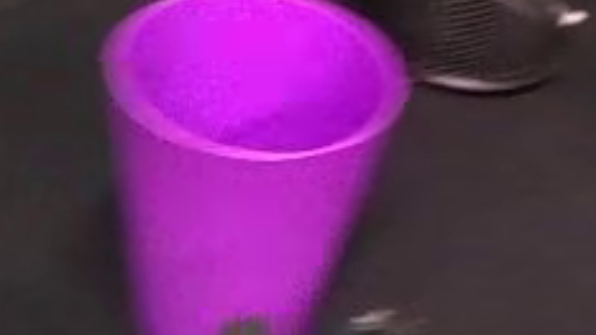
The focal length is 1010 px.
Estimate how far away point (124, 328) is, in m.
0.257
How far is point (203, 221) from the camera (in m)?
0.213
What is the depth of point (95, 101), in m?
0.327
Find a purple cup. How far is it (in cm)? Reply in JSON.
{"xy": [254, 95], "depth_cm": 26.3}
